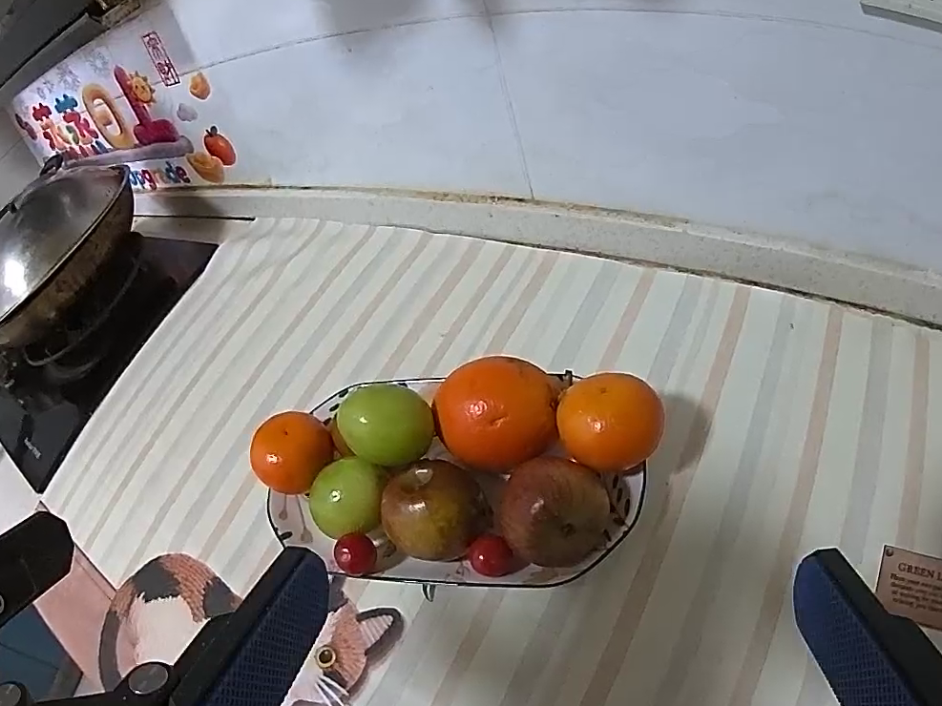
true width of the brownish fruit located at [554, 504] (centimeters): 6.5
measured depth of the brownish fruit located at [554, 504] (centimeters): 32.5
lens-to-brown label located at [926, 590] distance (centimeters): 31.3
